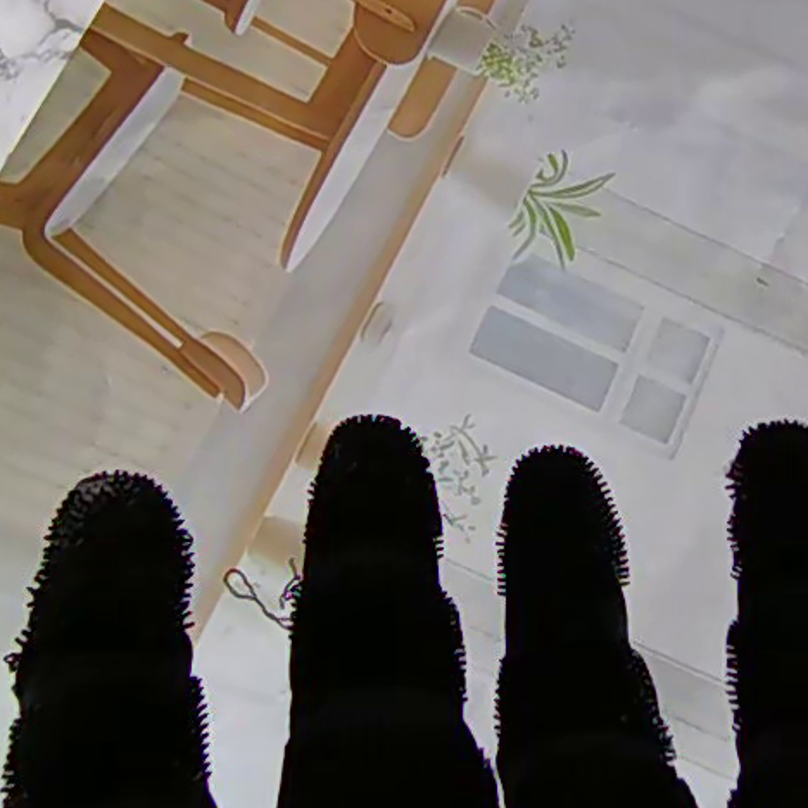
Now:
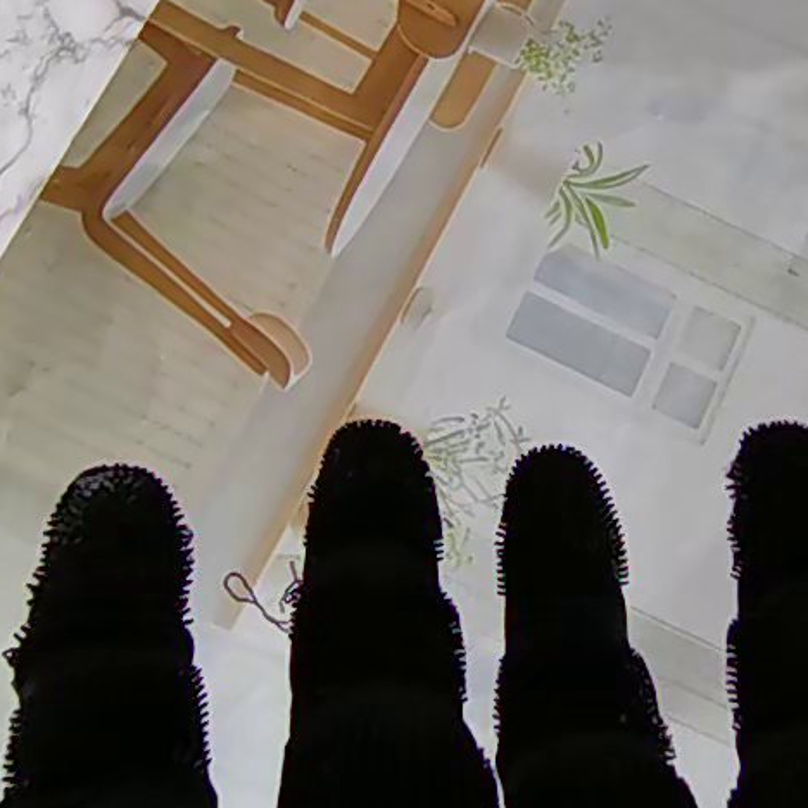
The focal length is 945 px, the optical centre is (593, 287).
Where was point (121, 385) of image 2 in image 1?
[67, 411]
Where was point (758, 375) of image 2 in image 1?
[728, 387]
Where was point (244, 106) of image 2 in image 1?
[194, 116]
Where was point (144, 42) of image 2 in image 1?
[85, 51]
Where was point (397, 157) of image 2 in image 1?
[355, 168]
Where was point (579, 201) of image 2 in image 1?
[543, 211]
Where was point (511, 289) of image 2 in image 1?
[474, 302]
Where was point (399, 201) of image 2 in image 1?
[357, 213]
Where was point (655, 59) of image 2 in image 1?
[620, 64]
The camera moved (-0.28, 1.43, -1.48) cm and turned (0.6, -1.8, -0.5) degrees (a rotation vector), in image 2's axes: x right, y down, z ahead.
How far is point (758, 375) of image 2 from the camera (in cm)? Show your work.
In image 1: (728, 387)
Lens distortion: small
With the camera's turn undone = (728, 387) rotated by (-0.6, 1.8, 0.5) degrees = (758, 399)
Disparity in y = 399 - 375 = 24 px
Pixels from centre = 399 - 287 = 112 px
Depth = (focal length * move down - pixels from centre * move ahead) / disparity = (945 * 1.43 - 112 * (-1.48)) / 24 = (1351.35 - (-165.76)) / 24 = 1517.11 / 24 = 63.2 cm
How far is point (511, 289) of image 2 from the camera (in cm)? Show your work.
In image 1: (474, 302)
Lens distortion: small
With the camera's turn undone = (474, 302) rotated by (-0.6, 1.8, 0.5) degrees = (504, 311)
Disparity in y = 311 - 289 = 22 px
Pixels from centre = 311 - 287 = 24 px
Depth = (focal length * move down - pixels from centre * move ahead) / disparity = (945 * 1.43 - 24 * (-1.48)) / 22 = (1351.35 - (-35.52)) / 22 = 1386.87 / 22 = 63.0 cm
